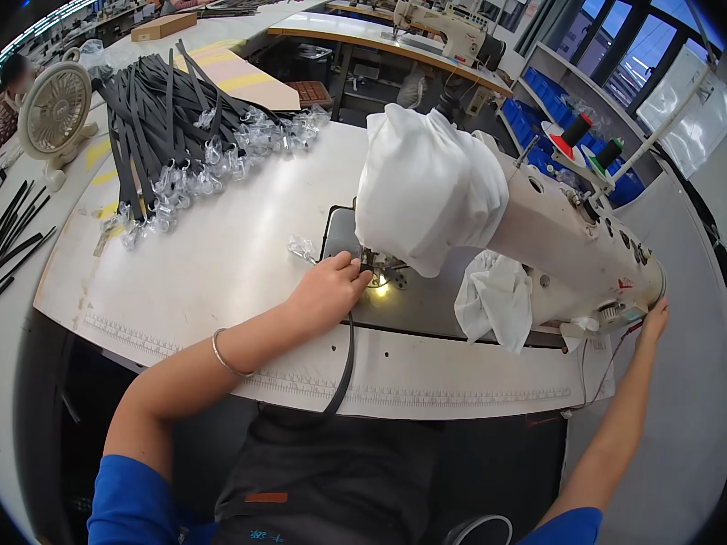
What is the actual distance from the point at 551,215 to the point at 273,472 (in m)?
0.519

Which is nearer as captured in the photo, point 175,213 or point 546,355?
point 175,213

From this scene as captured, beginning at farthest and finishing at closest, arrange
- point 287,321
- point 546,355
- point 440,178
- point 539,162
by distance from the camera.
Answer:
point 539,162, point 546,355, point 287,321, point 440,178

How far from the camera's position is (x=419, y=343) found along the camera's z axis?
0.360 m

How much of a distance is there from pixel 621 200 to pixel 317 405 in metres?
1.723

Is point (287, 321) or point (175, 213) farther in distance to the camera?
point (175, 213)

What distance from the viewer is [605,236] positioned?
9.04 inches

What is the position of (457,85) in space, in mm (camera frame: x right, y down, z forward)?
(547, -1082, 1291)

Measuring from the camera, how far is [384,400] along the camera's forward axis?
31.6 centimetres

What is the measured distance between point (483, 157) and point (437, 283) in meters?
0.231

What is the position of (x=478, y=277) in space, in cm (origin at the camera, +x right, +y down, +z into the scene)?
(18.2, 0.9, 41.8)

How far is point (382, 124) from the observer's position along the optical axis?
0.641 ft

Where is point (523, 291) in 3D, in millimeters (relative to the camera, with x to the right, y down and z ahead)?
(248, 29, 381)

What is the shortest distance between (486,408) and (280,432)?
330 millimetres

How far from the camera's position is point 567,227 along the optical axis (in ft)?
0.712

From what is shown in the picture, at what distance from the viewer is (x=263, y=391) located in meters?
0.285

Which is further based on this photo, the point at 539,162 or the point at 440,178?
the point at 539,162

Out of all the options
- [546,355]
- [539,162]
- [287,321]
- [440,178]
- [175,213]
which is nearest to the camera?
[440,178]

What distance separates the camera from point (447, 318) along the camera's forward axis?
1.279ft

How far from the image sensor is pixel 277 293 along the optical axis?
0.341 metres

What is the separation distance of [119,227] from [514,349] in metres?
0.647

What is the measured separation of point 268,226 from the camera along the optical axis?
0.380 metres

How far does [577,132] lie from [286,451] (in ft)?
2.585
